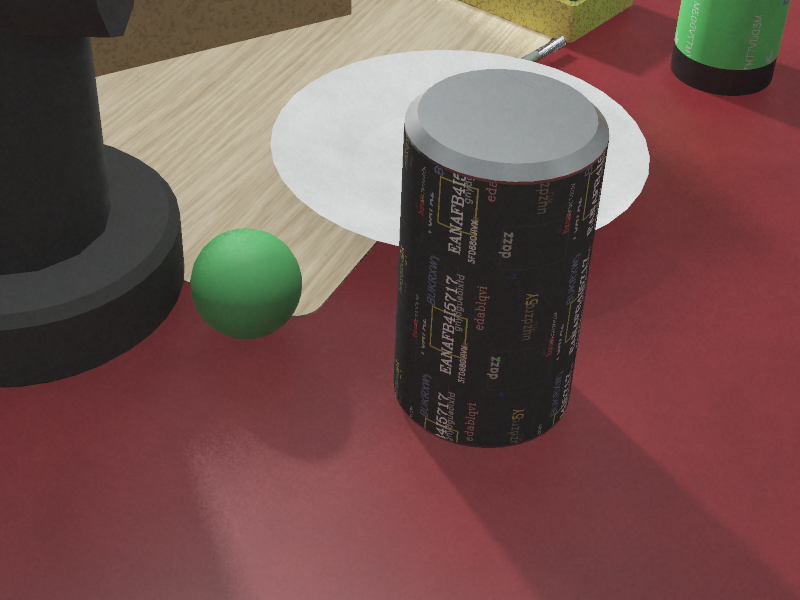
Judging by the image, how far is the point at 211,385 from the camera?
507mm

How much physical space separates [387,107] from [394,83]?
16mm

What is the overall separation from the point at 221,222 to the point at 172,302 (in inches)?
2.59

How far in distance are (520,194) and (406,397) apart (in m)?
0.107

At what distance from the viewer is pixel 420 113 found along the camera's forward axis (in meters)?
0.431

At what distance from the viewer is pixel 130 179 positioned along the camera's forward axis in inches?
21.58

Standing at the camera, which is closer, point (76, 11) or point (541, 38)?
point (76, 11)

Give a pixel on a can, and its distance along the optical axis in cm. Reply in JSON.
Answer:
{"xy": [494, 253], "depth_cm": 42.7}

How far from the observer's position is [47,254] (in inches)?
19.62

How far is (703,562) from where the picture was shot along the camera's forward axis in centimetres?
44.8

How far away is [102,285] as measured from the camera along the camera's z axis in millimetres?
494

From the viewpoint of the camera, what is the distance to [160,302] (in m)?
0.521

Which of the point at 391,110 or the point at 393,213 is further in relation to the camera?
the point at 391,110

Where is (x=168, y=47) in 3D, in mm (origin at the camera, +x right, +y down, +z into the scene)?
(-119, -130, 693)

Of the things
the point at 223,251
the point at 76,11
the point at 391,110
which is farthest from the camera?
the point at 391,110

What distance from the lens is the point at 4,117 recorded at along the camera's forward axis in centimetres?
45.7

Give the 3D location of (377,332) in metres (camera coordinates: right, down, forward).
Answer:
(-0.009, 0.013, 0.535)

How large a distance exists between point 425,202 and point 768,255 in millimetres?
216
